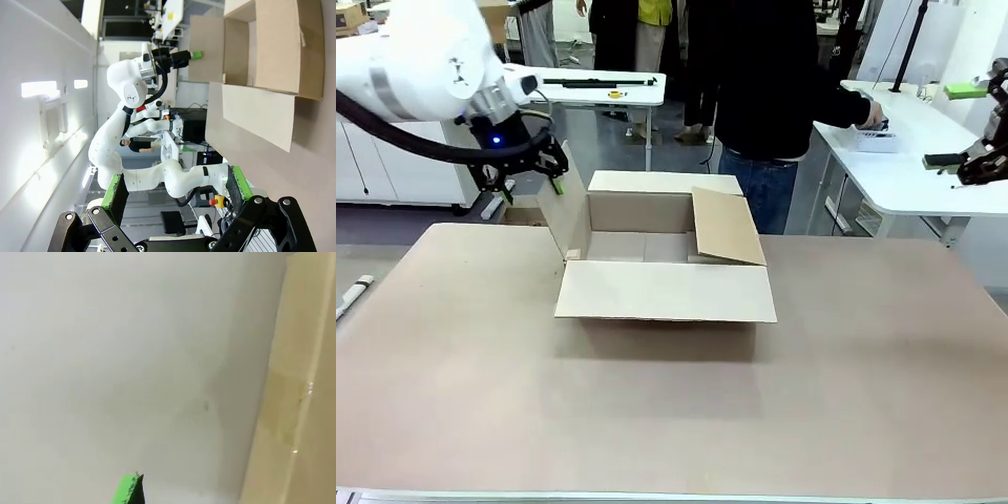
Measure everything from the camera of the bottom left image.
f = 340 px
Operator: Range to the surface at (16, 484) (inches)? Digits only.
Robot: 12.6
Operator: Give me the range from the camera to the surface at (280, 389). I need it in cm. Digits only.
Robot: 26.2
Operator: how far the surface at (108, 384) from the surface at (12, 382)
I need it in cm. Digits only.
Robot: 9.6
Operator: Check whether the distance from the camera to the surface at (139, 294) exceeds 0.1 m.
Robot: yes
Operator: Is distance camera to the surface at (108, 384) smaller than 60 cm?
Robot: yes
